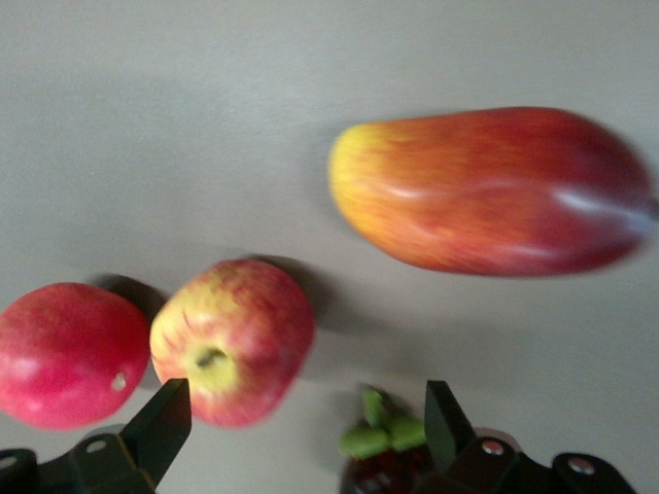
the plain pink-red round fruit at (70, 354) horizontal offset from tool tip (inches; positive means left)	4.5
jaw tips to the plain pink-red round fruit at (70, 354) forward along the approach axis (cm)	2.3
